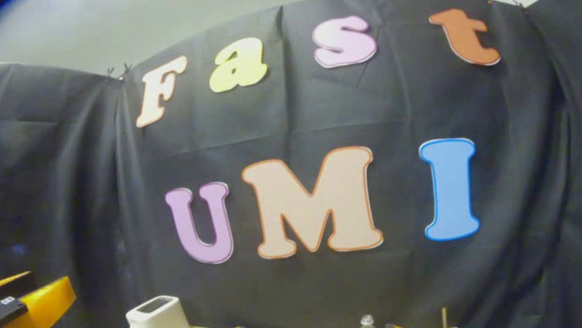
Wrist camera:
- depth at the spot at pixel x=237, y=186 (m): 0.826
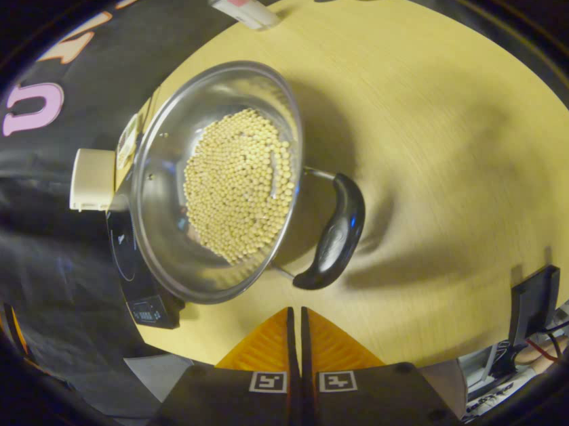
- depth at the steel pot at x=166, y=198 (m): 0.291
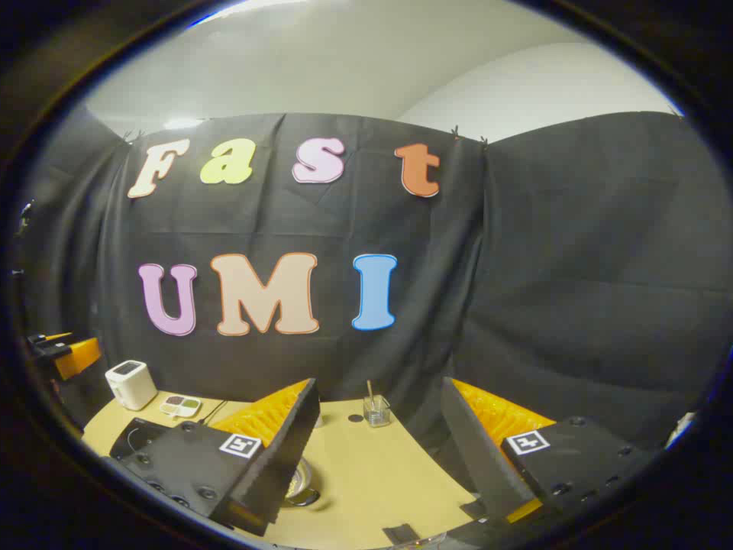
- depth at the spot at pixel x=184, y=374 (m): 0.709
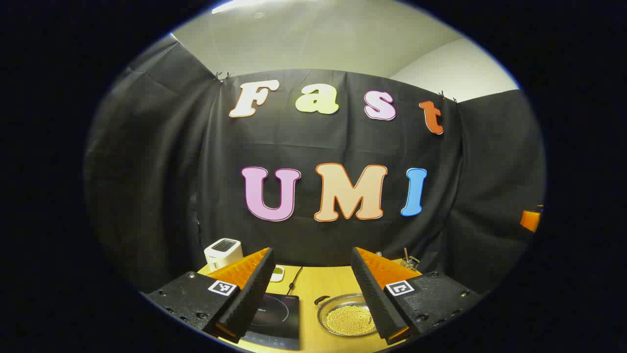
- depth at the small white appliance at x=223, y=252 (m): 0.506
